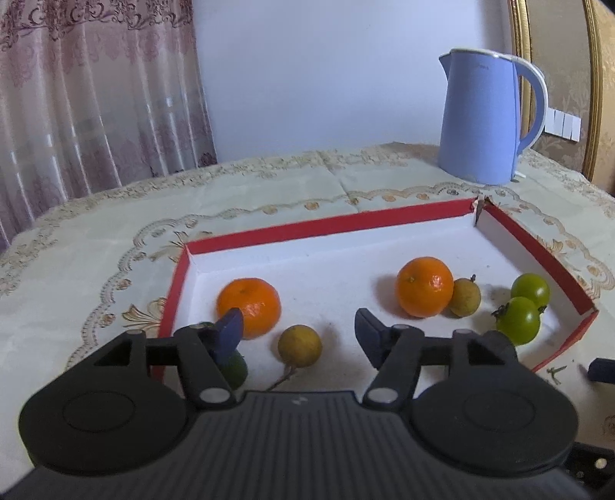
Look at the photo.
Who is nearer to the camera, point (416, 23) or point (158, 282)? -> Point (158, 282)
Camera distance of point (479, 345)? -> 7.6cm
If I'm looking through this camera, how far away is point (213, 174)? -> 50.9cm
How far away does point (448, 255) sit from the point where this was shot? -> 25.1cm
